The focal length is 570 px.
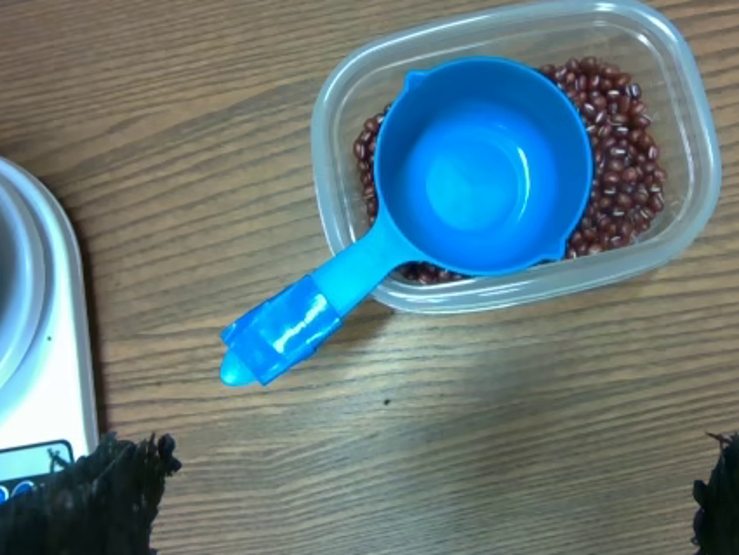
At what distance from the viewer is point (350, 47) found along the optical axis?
31.2 cm

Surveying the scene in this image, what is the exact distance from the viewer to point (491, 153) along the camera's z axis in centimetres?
25.7

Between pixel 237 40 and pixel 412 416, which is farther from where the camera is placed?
pixel 237 40

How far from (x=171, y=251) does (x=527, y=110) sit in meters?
0.201

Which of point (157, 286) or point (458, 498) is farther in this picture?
point (157, 286)

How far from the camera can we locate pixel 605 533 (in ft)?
0.875

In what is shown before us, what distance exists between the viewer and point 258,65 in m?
0.320

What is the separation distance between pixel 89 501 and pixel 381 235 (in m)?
0.149

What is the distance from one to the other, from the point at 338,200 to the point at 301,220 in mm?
80

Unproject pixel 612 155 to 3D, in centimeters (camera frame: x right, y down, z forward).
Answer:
(11.0, -5.5, 24.2)

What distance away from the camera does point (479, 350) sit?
285 mm

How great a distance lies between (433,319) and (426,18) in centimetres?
16.5

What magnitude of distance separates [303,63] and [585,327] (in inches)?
8.20

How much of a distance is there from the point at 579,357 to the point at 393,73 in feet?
0.536

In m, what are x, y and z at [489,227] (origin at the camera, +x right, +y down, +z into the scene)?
(0.055, -0.023, 0.254)

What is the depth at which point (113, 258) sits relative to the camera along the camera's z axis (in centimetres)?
32.4

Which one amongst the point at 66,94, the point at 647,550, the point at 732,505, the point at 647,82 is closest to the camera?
the point at 732,505

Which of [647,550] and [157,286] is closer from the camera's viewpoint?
[647,550]

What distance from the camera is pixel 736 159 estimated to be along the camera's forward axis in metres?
0.269

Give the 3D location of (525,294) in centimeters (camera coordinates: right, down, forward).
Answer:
(6.3, 0.7, 22.0)

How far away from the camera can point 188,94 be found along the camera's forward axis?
32.5 centimetres

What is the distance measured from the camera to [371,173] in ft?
0.798

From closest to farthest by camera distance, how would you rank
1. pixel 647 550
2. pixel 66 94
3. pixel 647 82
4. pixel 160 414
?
1. pixel 647 82
2. pixel 647 550
3. pixel 160 414
4. pixel 66 94
